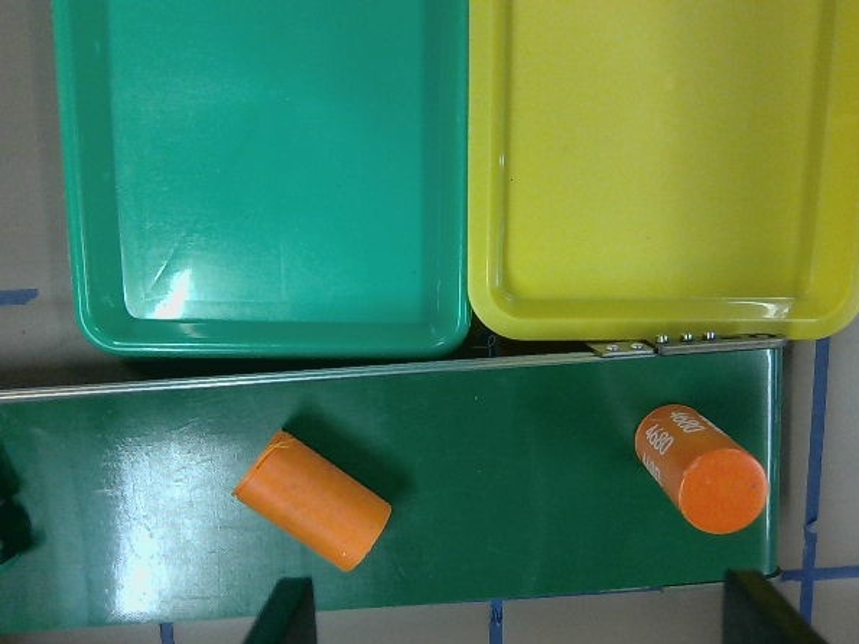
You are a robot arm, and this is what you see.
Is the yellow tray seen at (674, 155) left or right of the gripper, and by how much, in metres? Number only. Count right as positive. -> 0.127
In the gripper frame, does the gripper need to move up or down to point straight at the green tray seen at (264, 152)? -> up
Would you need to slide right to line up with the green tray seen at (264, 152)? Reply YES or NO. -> NO
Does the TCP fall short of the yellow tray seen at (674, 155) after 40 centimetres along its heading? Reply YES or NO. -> NO
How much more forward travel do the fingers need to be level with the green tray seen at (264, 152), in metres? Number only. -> 0.294
